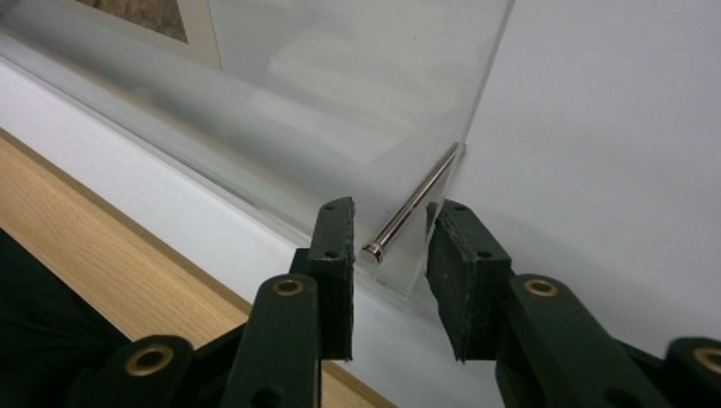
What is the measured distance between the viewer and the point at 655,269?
13.4 cm

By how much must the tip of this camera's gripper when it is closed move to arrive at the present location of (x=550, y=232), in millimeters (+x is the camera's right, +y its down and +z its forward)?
(67, 2, 33)

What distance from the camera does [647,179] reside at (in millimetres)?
146

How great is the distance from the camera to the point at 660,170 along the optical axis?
0.480 ft

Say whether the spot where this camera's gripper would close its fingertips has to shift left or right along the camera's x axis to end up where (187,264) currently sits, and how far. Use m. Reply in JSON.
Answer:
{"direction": "left", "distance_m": 0.085}

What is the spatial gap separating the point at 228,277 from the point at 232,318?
17 millimetres

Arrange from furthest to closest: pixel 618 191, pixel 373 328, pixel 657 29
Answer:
1. pixel 657 29
2. pixel 618 191
3. pixel 373 328

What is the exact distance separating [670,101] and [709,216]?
5.4 cm

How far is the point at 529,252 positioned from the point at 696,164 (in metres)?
0.075

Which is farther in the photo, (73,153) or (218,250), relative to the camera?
(73,153)

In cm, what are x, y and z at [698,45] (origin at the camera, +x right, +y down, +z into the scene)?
(15.7, -7.4, 17.0)

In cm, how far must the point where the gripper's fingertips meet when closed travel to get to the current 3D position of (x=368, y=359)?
5.5

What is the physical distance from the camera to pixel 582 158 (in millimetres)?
153

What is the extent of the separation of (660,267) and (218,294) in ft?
0.564

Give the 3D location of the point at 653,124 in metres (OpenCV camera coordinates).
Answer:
(0.125, -0.034, 0.155)

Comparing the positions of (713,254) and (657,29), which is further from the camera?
(657,29)

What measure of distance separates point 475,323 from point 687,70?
173mm

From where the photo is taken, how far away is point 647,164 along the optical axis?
0.148 metres

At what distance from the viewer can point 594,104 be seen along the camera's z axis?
0.162 meters

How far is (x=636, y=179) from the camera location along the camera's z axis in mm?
147

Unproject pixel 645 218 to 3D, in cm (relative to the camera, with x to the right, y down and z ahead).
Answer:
(11.0, 0.5, 14.1)

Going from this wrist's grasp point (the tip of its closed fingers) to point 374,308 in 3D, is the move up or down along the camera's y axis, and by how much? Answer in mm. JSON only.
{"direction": "down", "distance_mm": 27}

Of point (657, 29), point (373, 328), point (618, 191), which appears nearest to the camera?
point (373, 328)

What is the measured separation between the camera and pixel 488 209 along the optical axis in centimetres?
15.1

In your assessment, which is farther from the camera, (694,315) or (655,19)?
(655,19)

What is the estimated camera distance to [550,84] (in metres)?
0.169

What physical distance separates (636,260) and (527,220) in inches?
1.58
